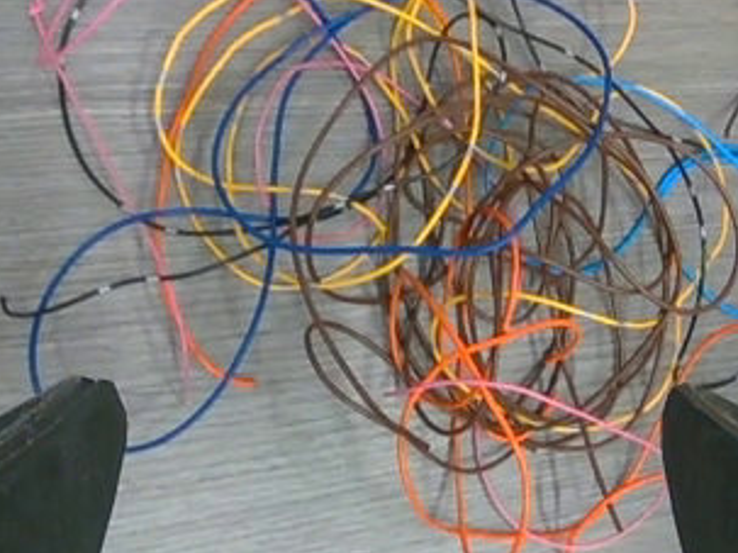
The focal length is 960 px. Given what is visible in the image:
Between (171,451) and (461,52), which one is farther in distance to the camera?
(461,52)

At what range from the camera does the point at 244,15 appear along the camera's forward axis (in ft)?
0.947

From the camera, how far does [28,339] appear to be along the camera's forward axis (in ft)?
0.887

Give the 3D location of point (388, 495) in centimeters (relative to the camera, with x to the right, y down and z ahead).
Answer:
(0.6, 7.0, 30.4)

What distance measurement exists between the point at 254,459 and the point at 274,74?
117 mm

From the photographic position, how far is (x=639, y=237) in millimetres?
333

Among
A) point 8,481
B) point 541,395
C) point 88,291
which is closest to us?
point 8,481

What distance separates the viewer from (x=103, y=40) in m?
0.276

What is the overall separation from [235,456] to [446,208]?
10.2 cm

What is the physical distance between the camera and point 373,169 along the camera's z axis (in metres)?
0.302

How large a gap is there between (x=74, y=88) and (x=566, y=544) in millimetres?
214

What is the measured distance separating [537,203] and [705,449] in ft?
0.579

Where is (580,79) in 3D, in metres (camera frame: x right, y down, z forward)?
(0.072, -0.067, 0.324)

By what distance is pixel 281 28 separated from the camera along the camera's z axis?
0.292 m

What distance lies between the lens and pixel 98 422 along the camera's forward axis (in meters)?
0.139

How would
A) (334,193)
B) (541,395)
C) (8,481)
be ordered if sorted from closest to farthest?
(8,481)
(334,193)
(541,395)

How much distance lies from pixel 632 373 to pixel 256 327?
0.133 m

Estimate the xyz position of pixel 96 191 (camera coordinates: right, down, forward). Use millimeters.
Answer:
(-77, -24, 276)

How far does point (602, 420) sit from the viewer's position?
327 millimetres

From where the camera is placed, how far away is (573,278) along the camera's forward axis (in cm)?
31.5

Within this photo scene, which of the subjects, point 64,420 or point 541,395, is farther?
point 541,395

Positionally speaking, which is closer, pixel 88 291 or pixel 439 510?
pixel 88 291

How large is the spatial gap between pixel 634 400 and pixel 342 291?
0.114 m
